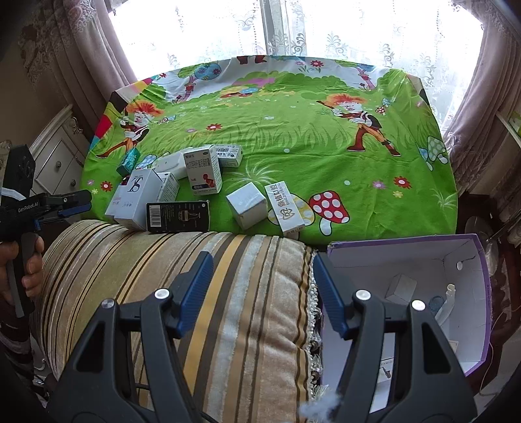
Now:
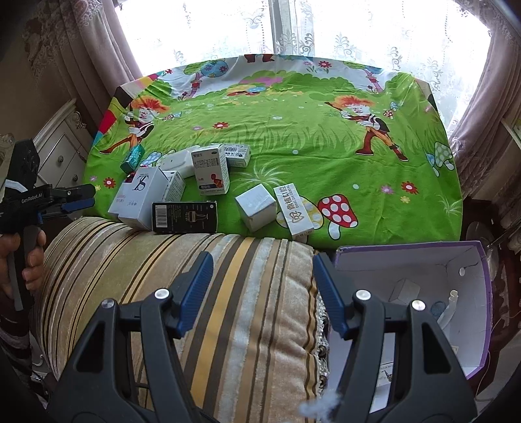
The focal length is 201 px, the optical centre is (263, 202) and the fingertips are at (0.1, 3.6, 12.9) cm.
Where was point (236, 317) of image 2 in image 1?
[225, 311]
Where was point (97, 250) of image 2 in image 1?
[94, 251]
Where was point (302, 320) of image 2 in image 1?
[292, 314]
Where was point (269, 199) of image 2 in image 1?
[259, 197]
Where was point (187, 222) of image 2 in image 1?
[180, 221]
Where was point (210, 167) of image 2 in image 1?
[202, 168]
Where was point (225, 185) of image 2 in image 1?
[217, 185]
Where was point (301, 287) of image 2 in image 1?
[290, 282]
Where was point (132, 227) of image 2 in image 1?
[128, 228]
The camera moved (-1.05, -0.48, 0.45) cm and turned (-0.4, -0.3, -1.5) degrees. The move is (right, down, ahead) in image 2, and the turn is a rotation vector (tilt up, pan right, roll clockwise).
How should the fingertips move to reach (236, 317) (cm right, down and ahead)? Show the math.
Match in image 1: (225, 311)
Lens distortion: significant, but it mostly cancels in the depth
Corrected for the turn = (225, 311) rotated by (0.4, 0.3, 1.5) degrees = (223, 308)
Parallax in x = 223 − 236 = -13 px
Pixels from centre = 223 − 263 = -40 px
Depth = (focal length × move right − pixels from centre × move ahead) / parallax = (201 × (-1.05) − (-40) × 0.45) / (-13) = (-211.05 − (-18)) / (-13) = -193.05 / (-13) = 14.9 cm
Right of the camera ≈ -2.3 cm
Down from the camera ≈ 9.8 cm
Offset = (right, down, depth) − fingertips = (-2.3, 9.8, 14.9) − (0.1, 3.6, 12.9) = (-2.4, 6.2, 2.0) cm
If I closed now, would that point be between the fingertips? no
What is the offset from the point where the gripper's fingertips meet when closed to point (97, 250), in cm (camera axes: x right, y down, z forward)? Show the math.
Match in image 1: (94, 251)
Lens distortion: too large to triangulate
Depth ≈ 18.8 cm
Right of the camera ≈ -21.5 cm
Down from the camera ≈ 6.3 cm
Offset = (right, down, depth) − fingertips = (-21.5, 6.3, 18.8) − (0.1, 3.6, 12.9) = (-21.6, 2.7, 5.9) cm
If I closed now, would that point be between the fingertips? no
